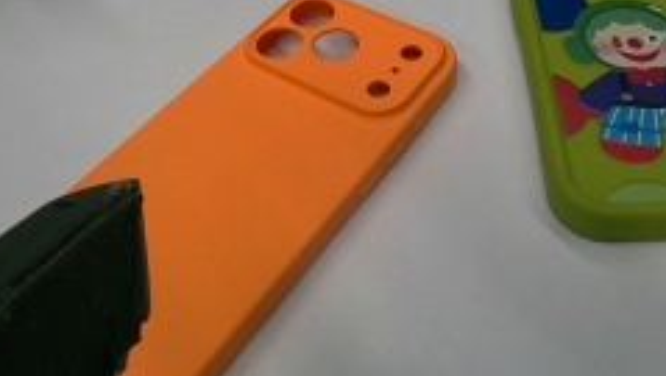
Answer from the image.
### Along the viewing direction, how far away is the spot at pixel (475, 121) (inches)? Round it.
In camera coordinates, the spot at pixel (475, 121) has a depth of 8 inches.

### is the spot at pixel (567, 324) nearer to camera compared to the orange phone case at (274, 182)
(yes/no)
yes

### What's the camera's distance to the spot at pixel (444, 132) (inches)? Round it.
The spot at pixel (444, 132) is at a depth of 8 inches.

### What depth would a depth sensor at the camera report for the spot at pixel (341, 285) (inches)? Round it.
The distance between the lens and the spot at pixel (341, 285) is 7 inches.

